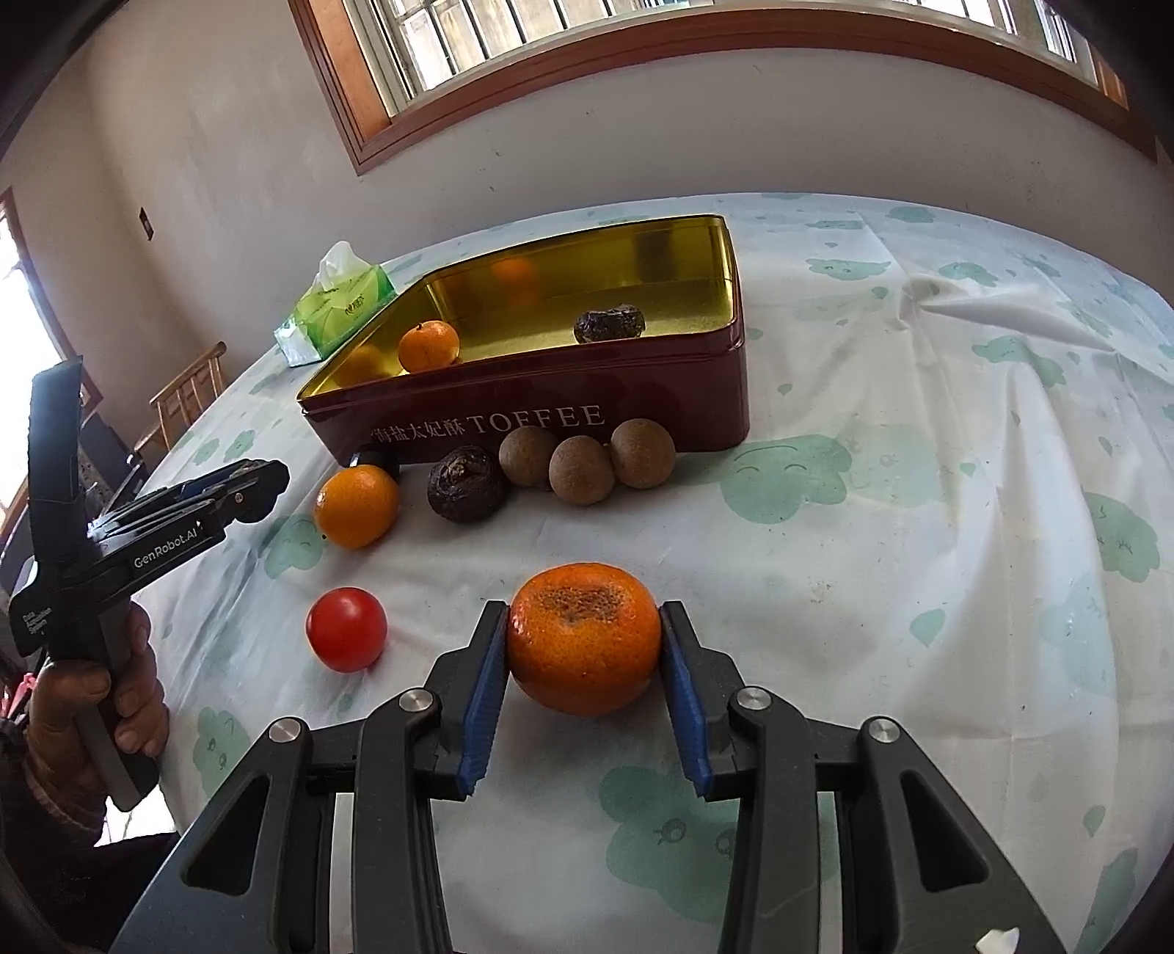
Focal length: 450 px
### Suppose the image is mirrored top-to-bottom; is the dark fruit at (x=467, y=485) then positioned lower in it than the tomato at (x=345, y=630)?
yes

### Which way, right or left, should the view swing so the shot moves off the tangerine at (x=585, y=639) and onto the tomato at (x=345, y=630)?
left

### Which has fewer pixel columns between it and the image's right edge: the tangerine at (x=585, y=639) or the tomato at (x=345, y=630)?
the tangerine

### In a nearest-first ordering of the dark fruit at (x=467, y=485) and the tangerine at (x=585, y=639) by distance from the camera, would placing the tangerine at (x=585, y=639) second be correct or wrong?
wrong

